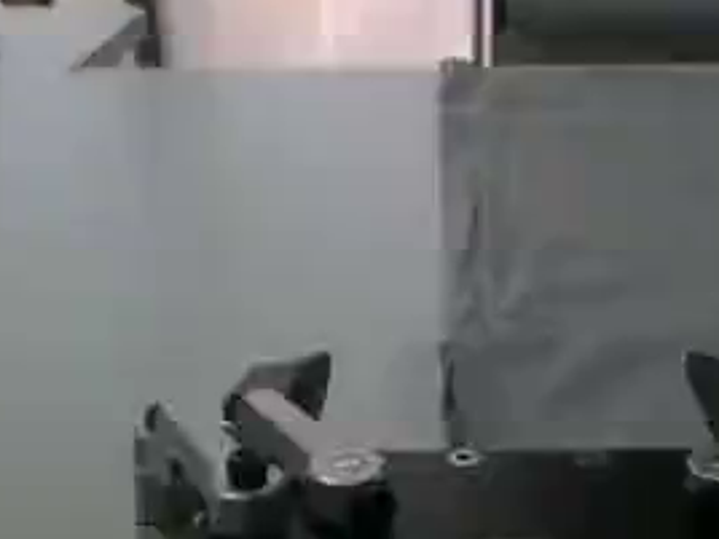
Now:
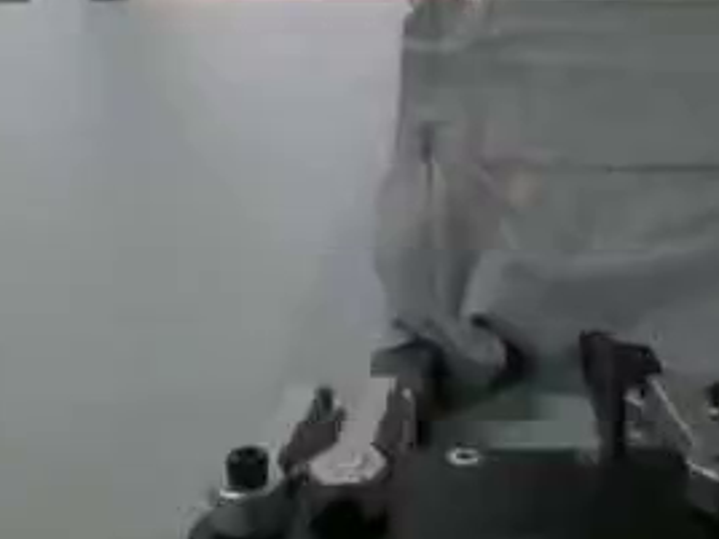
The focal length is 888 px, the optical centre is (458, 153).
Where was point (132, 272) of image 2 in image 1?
[273, 262]
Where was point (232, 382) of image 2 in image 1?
[350, 323]
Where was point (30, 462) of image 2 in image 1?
[239, 364]
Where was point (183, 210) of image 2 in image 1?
[298, 224]
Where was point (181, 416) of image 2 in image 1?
[323, 341]
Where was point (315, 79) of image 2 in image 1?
[375, 133]
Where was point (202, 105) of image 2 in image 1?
[296, 152]
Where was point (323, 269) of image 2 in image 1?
[398, 261]
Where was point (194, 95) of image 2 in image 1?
[288, 144]
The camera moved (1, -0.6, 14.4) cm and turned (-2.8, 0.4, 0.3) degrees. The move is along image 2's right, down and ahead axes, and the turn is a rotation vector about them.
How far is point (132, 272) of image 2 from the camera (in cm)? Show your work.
In image 1: (273, 262)
Lens distortion: small
With the camera's turn undone = (273, 262) rotated by (2.8, -0.4, -0.3) degrees = (268, 219)
Disparity in x = 268 − 132 = 136 px
Pixels from centre = 268 − 458 = -190 px
Depth = (focal length × move right − pixels from centre × move ahead) / disparity = (888 × 1 − (-190) × 14.4) / 136 = (888 − (-2736)) / 136 = 3624 / 136 = 26.6 cm
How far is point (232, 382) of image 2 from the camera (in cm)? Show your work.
In image 1: (350, 323)
Lens distortion: small
With the camera's turn undone = (350, 323) rotated by (2.8, -0.4, -0.3) degrees = (345, 279)
Disparity in x = 345 − 232 = 113 px
Pixels from centre = 345 − 458 = -113 px
Depth = (focal length × move right − pixels from centre × move ahead) / disparity = (888 × 1 − (-113) × 14.4) / 113 = (888 − (-1627.2)) / 113 = 2515.2 / 113 = 22.3 cm
